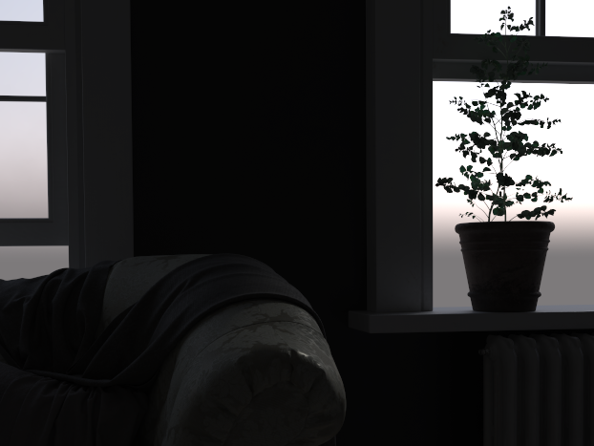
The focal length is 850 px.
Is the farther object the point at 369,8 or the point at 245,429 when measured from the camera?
the point at 369,8

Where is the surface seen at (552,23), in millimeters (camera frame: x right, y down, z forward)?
(1020, -794, 3555)

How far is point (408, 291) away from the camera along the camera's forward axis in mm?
3328

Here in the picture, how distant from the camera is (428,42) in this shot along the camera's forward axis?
11.2 feet

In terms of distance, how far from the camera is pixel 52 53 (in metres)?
3.18

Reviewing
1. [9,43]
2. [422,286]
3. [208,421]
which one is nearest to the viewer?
[208,421]

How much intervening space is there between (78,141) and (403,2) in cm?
135

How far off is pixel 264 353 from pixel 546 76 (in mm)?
2351

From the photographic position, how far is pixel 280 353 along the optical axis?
165 cm

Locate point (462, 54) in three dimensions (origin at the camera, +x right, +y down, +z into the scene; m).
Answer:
(0.65, -0.65, 3.45)

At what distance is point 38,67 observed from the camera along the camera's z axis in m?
3.19

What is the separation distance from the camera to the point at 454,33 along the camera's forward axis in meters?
3.45

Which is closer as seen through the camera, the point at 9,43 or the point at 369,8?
the point at 9,43

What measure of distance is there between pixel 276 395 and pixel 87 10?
78.3 inches

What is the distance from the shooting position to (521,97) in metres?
3.34

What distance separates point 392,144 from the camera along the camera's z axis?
334 cm

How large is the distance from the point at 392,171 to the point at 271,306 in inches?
58.4

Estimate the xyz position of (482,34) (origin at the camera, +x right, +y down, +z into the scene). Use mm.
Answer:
(728, -736, 3472)

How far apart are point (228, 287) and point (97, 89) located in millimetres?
1356

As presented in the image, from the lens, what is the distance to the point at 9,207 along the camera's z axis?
3.15 metres

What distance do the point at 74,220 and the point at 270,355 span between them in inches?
66.2

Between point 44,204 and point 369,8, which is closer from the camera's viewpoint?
point 44,204

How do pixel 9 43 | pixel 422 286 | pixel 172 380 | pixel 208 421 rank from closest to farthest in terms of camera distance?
1. pixel 208 421
2. pixel 172 380
3. pixel 9 43
4. pixel 422 286
